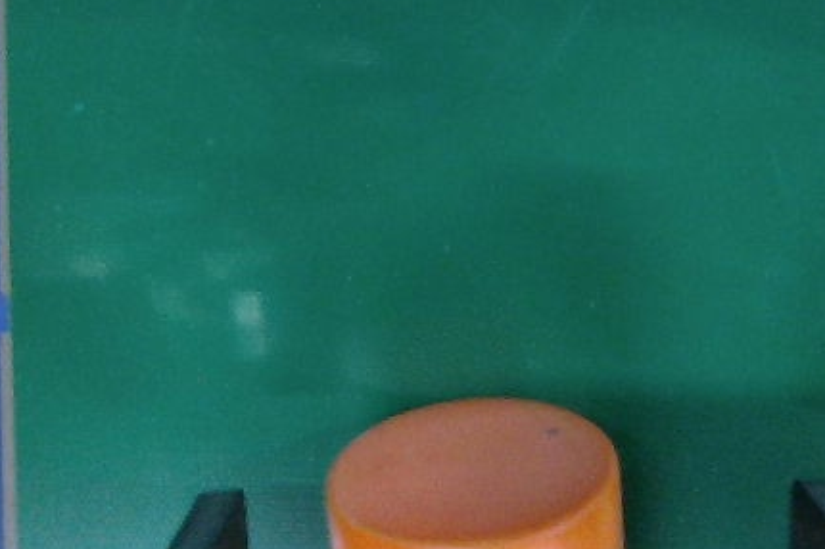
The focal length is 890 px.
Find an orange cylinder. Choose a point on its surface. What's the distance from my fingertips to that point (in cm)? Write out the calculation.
Where the fingertips would meet: at (514, 511), depth ≈ 16.0 cm
Orange cylinder: at (474, 509), depth ≈ 13.2 cm
Ahead = object depth - fingertip depth = 13.2 - 16.0 = -2.8 cm
Right of the fingertips ≈ -0.8 cm
Down from the fingertips ≈ -1.1 cm
Straight-line distance = √(ahead² + right² + down²) = √((-2.8)² + (-0.8)² + (-1.1)²) = 3.1 cm
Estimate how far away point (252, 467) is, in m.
0.159
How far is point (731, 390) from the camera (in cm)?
15.8
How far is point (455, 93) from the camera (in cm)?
14.6
